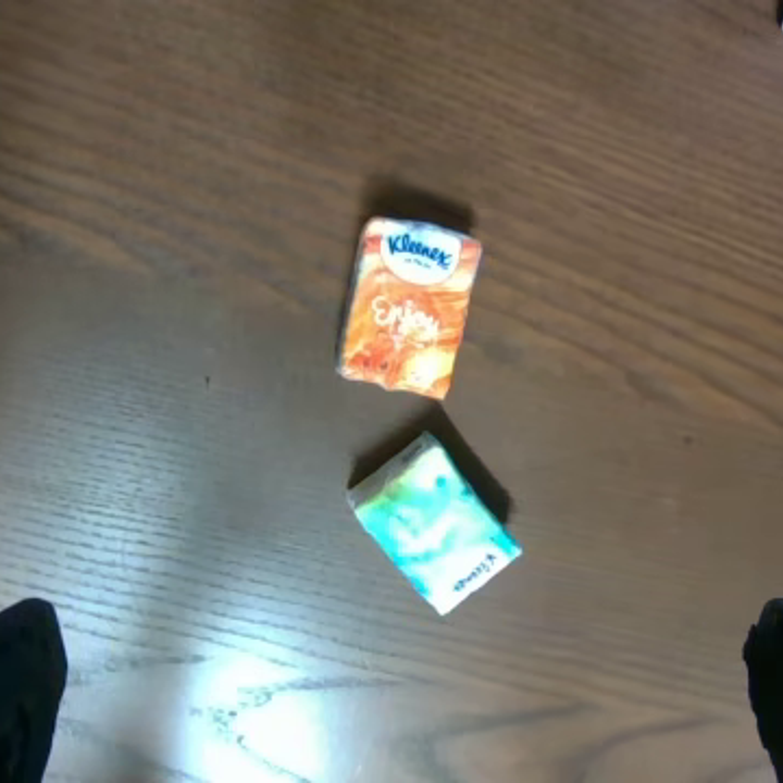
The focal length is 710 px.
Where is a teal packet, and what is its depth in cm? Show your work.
Pixel: (429, 523)
Edges: (385, 463), (481, 587)
Size in the image = √((481 - 385)² + (587 - 463)²) = 157 px
Real size ≈ 7.7 cm
Depth = focal length · real size / size in the image = 710 · 7.7 / 157 = 34.8 cm
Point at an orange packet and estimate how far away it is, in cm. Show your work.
Pixel: (416, 259)
Edges: (388, 388), (426, 223)
Size in the image = √((426 - 388)² + (388 - 223)²) = 169 px
Real size ≈ 7.5 cm
Depth = focal length · real size / size in the image = 710 · 7.5 / 169 = 31.5 cm
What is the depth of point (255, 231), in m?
0.325
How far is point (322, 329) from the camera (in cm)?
33.9
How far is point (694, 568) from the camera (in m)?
0.404
